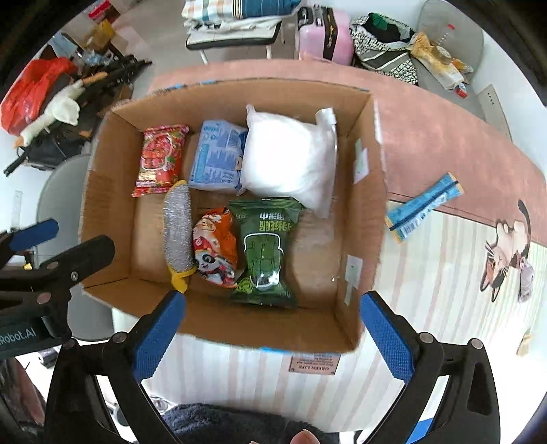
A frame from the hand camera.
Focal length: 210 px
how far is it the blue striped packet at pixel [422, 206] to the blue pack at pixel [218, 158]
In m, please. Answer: About 0.279 m, straight-line.
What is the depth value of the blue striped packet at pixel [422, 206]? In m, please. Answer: About 0.234 m.
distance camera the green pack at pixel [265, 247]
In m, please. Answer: About 0.224 m.
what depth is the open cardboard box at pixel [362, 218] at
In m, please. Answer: 0.198 m, roughly.
